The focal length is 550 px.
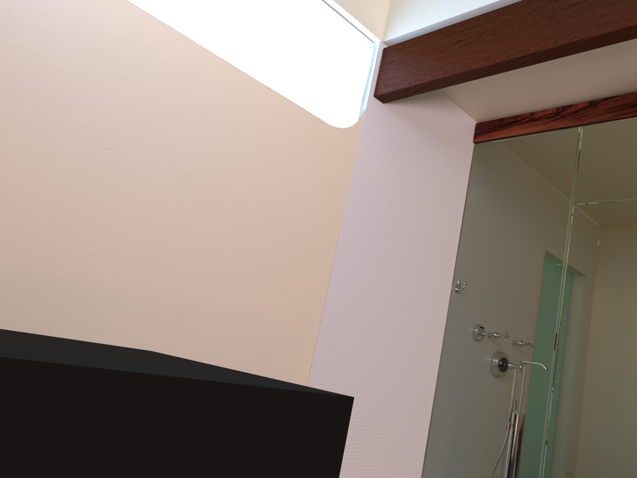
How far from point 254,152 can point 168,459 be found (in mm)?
1700

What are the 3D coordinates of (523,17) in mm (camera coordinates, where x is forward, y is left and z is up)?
(2401, -893, 1062)

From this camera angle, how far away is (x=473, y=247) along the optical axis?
3380 mm

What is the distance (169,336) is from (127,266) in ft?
1.01

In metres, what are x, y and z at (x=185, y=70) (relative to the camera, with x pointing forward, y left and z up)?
(2.11, 0.51, 0.73)

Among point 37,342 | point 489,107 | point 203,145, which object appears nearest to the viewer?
point 37,342

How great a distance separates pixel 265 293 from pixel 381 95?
1.26m

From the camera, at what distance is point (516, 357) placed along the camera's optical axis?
9.86ft

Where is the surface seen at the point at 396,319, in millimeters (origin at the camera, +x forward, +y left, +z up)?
(3012, -427, -320)

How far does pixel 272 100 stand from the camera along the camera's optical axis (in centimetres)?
241

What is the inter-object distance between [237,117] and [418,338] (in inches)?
64.4

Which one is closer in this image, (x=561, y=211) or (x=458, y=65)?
(x=458, y=65)

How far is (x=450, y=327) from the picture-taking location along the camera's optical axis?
3329 millimetres

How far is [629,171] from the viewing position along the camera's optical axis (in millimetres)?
2883

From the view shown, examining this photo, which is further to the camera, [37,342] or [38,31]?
[38,31]

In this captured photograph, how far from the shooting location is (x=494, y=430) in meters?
2.98

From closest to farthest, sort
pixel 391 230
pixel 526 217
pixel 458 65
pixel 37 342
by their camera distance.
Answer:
pixel 37 342 → pixel 458 65 → pixel 391 230 → pixel 526 217

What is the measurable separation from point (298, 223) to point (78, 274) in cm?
100

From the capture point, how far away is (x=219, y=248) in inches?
86.3

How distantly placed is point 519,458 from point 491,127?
201cm

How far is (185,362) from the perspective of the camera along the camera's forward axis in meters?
1.28

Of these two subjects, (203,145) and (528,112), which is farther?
(528,112)

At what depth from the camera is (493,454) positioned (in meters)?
2.96
